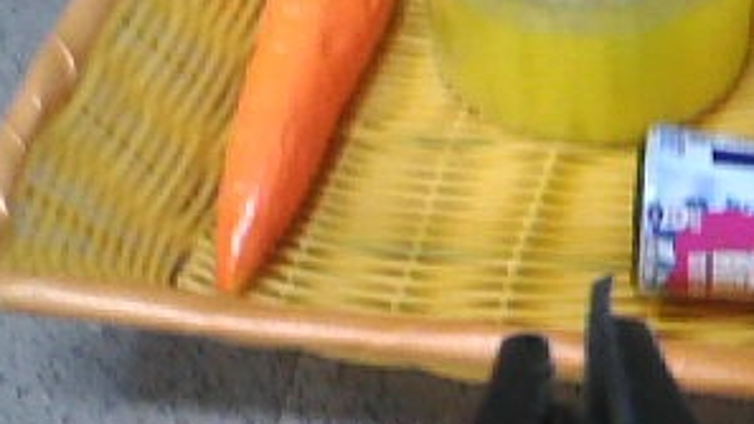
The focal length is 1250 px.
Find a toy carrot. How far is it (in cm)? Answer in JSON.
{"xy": [328, 6], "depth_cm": 40.1}
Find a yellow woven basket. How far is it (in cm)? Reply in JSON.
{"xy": [453, 234], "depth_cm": 38.0}
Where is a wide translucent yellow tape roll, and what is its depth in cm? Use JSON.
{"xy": [559, 64], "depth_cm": 37.5}
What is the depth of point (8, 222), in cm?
31.4
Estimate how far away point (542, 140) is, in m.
0.405
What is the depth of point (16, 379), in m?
0.355
